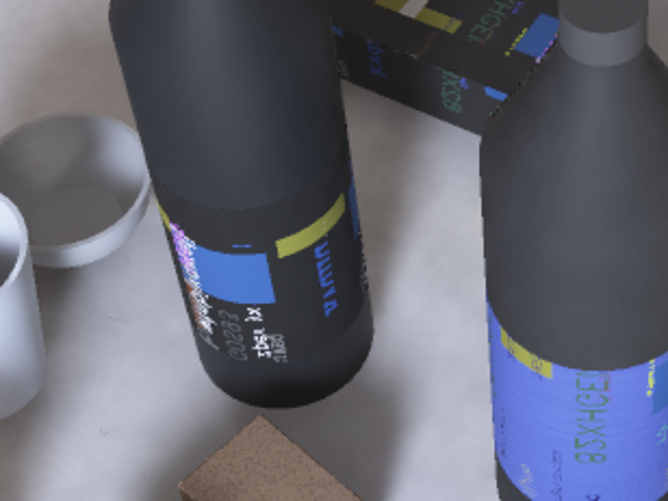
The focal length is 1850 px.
### How far into the scene is the bottle @ (597,278), counting from the camera? Answer in centimeters. Answer in JSON.
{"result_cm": 65.8}

### How far into the scene is the surface at (549,31), counting from the camera? Answer in centimeters. Answer in JSON.
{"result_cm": 97.0}

### How far into the scene is the surface at (317,330), counting from the camera? Answer in centimeters. Answer in JSON.
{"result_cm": 85.2}

### How far into the scene is the surface at (567,480), counting from the camera? Answer in centimeters. Answer in JSON.
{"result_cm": 77.5}

### How far into the scene is the surface at (332,404), counting from the camera? Answer in centimeters. Answer in JSON.
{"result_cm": 89.3}

